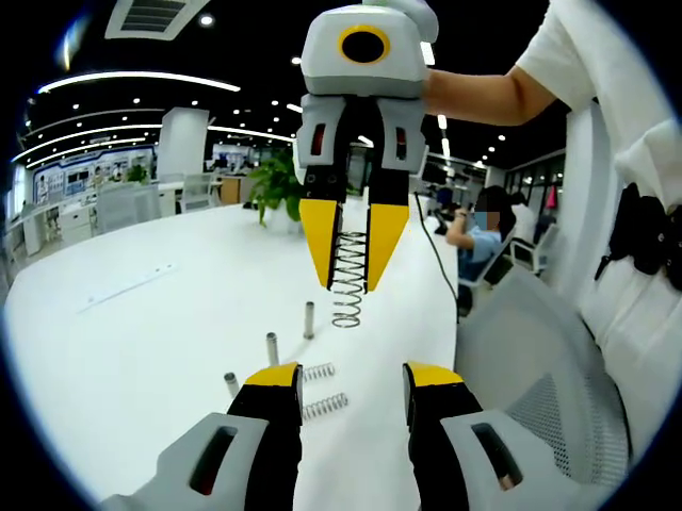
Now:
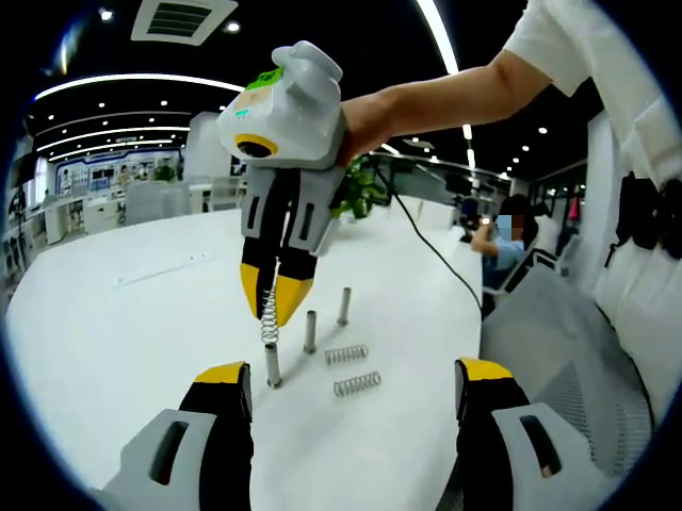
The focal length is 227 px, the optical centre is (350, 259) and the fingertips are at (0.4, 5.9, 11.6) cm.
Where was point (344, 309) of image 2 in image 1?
[309, 323]
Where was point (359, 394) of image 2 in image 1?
[326, 418]
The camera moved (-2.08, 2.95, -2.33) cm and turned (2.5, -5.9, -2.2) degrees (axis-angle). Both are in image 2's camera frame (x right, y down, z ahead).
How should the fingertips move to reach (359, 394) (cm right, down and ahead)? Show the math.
In image 1: (326, 418)
Lens distortion: too large to triangulate
Depth by eye ≈ 21.4 cm
Right of the camera ≈ 1.0 cm
Down from the camera ≈ 14.7 cm
From the fingertips = (right, down, depth) − fingertips = (1.0, 14.7, 21.4) − (0.4, 5.9, 11.6) = (0.6, 8.8, 9.8) cm
Between the fingers? no
